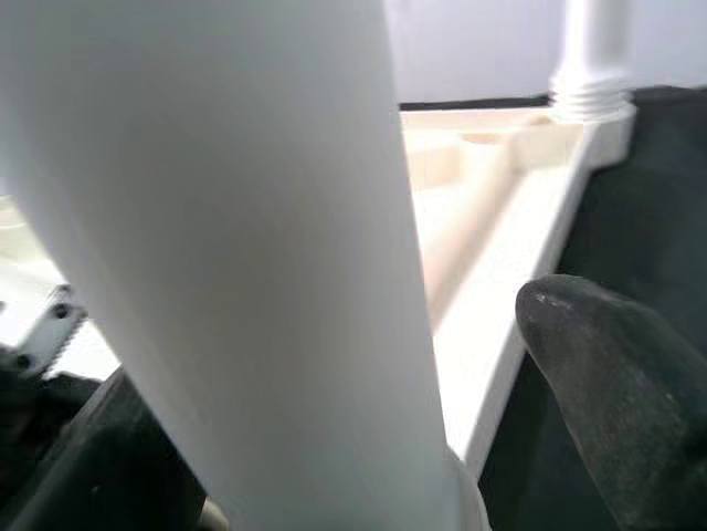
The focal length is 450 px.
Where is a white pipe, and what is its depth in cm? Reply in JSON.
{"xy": [202, 152], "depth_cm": 4.6}
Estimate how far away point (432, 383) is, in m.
0.067
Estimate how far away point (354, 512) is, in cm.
6.2
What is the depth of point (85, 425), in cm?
6.0
